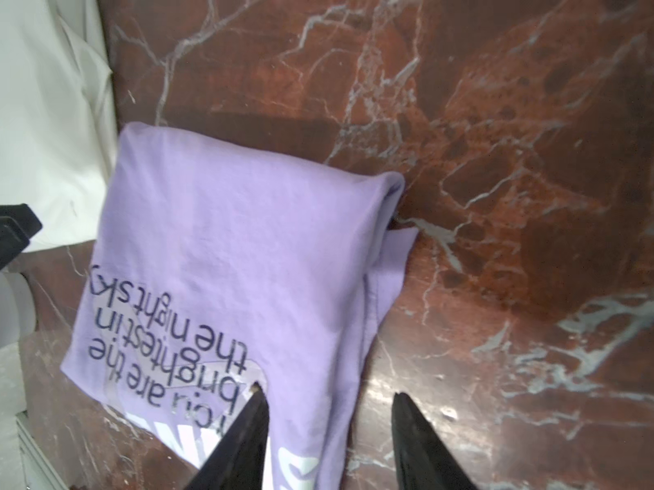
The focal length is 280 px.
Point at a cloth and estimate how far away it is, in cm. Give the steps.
Position in the image: (245, 284)
Endpoints: (196, 465), (276, 154)
Size in the image = √((276 − 196)² + (465 − 154)²) = 321 px
Real size ≈ 17.8 cm
Depth = focal length × real size ÷ size in the image = 280 × 17.8 ÷ 321 = 15.5 cm
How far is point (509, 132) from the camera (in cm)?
10.5
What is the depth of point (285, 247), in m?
0.13
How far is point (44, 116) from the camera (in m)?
0.23
